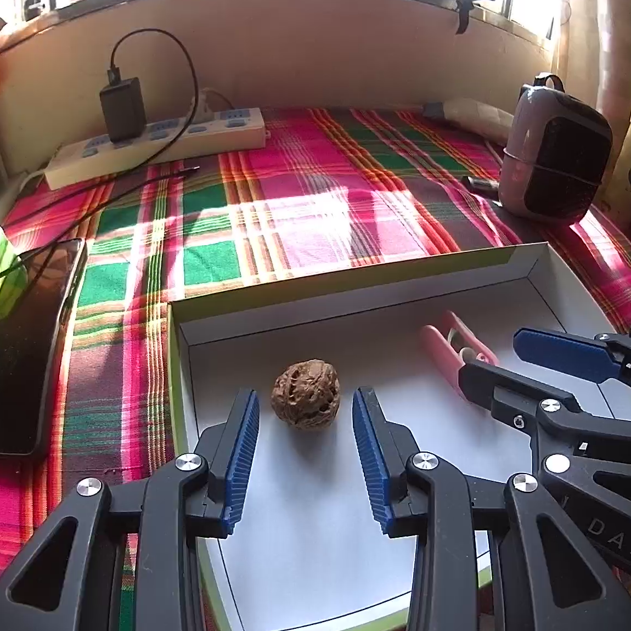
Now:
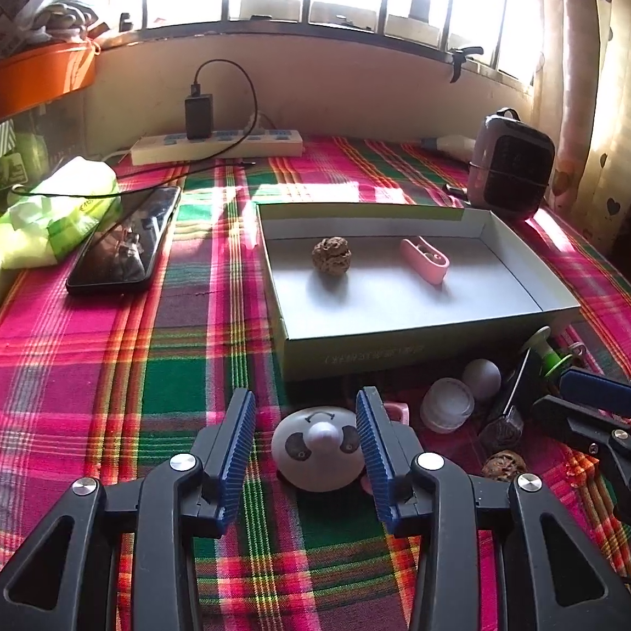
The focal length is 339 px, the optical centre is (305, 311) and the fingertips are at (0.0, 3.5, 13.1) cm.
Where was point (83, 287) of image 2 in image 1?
out of view
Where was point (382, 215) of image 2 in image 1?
[389, 280]
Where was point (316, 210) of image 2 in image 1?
[276, 293]
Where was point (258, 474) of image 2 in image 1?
out of view
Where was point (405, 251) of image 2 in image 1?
[430, 345]
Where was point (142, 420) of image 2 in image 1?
out of view
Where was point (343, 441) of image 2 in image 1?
out of view
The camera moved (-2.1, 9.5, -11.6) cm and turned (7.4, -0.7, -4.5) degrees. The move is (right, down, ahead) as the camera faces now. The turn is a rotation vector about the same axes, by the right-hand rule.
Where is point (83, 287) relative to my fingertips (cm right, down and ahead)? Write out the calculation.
Same point in image 1: out of view, so can't triangulate
Estimated depth ≈ 21.5 cm
Right of the camera ≈ -16.7 cm
Down from the camera ≈ -1.8 cm
Offset = (right, down, depth) - fingertips = (-16.7, -1.8, 21.5) - (0.0, 3.5, 13.1) = (-16.7, -5.3, 8.4) cm
Would closing now pinch that exact spot? no
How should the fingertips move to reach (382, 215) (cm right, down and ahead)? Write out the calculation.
Same point in image 1: (389, 280)
Lens distortion: small
Without the rotation = (389, 280) rotated by (-7.4, 0.7, 4.5) degrees = (394, 331)
Parallax in y = 331 - 215 = 116 px
Pixels from centre = 331 - 311 = 20 px
Depth = (focal length * move down - pixels from centre * move ahead) / parallax = (339 * 9.5 - 20 * (-11.6)) / 116 = (3220.5 - (-232)) / 116 = 3452.5 / 116 = 29.8 cm
Right of the camera ≈ 7.1 cm
Down from the camera ≈ -8.7 cm
Offset = (right, down, depth) - fingertips = (7.1, -8.7, 29.8) - (0.0, 3.5, 13.1) = (7.1, -12.2, 16.7) cm
Would closing now pinch that exact spot? no
